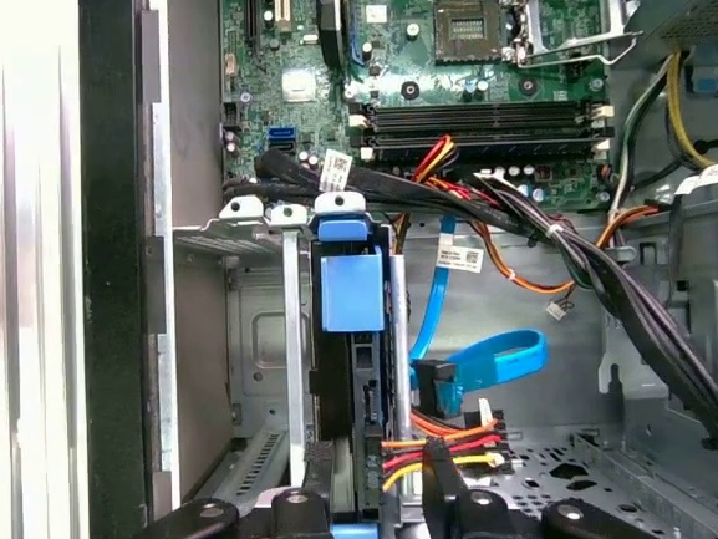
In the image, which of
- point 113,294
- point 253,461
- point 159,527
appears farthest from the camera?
point 253,461

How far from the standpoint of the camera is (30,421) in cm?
32.4

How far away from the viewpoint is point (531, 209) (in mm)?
251

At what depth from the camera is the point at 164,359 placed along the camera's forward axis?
0.521 feet

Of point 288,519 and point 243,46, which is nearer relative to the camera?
point 288,519

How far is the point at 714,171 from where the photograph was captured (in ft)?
0.756

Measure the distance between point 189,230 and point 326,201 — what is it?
5.0 centimetres

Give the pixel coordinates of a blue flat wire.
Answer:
(502, 360)

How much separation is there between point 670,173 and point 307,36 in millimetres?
248

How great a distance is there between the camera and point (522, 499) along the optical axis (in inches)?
9.62

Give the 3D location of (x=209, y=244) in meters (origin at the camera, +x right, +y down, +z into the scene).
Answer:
(-0.073, -0.012, 0.241)

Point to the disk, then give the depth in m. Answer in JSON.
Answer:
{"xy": [351, 293], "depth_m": 0.170}

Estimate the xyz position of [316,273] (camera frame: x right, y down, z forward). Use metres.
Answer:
(-0.015, 0.001, 0.172)

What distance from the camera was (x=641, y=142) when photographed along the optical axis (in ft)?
1.046

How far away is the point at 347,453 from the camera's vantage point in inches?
6.81

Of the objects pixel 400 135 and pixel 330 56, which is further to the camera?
pixel 400 135

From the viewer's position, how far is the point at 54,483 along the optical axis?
323mm

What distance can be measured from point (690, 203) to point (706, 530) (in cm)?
14.1

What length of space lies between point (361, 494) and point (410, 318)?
0.168 meters
